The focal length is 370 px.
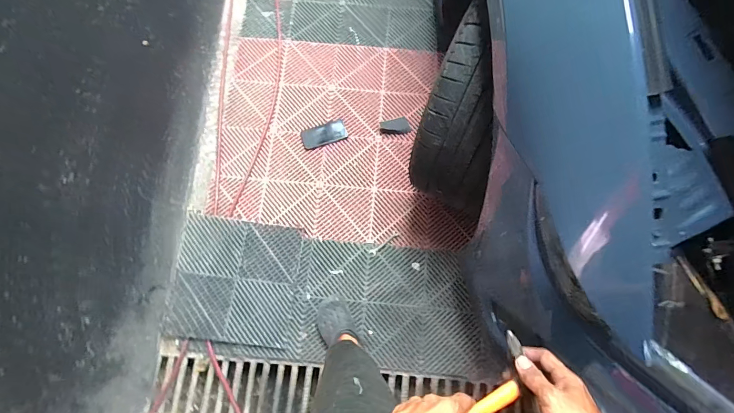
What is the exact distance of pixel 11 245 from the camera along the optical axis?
73.2 centimetres

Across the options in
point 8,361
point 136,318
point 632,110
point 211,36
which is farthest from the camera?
point 211,36

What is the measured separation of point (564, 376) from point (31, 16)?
1.12 m

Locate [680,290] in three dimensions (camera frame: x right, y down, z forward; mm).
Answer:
(452, 121, 533)

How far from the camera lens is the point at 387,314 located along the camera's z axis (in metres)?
1.24

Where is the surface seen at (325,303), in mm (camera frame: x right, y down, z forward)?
(-139, 326, 1249)

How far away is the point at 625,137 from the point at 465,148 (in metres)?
0.37

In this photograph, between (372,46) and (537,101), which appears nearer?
(537,101)

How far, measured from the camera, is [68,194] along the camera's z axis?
84.1 centimetres

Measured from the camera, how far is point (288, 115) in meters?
1.46

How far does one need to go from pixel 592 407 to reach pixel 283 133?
127.3cm

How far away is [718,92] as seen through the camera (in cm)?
53.0

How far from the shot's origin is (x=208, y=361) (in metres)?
1.24

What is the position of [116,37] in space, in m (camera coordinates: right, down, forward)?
(-0.653, -0.439, 0.964)

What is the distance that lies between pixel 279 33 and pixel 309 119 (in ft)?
1.46

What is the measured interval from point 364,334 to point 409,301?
18.5 centimetres

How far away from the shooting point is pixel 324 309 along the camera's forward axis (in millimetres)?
1214

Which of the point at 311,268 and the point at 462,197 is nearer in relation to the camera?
the point at 462,197

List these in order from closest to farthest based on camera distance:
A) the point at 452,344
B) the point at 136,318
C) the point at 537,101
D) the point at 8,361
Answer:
the point at 537,101
the point at 8,361
the point at 136,318
the point at 452,344

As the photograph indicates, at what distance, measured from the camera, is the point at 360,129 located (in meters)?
1.43

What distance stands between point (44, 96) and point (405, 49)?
1223 mm

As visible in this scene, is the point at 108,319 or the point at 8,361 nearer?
the point at 8,361

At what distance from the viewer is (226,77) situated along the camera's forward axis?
151.4 centimetres
